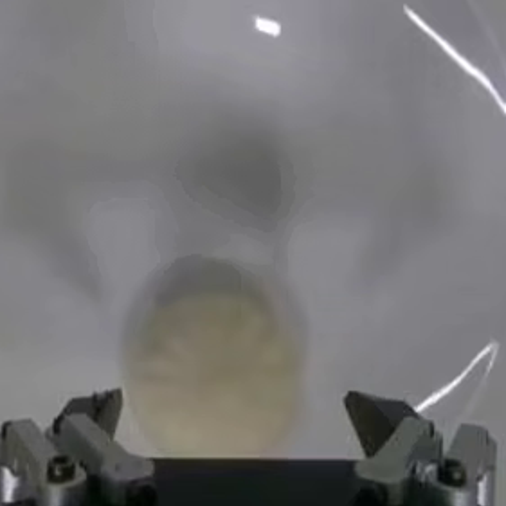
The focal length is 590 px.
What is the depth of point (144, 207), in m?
0.286
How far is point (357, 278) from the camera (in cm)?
30.4
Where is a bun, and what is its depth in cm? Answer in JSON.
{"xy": [215, 352], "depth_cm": 29.1}
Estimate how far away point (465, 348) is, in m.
0.314
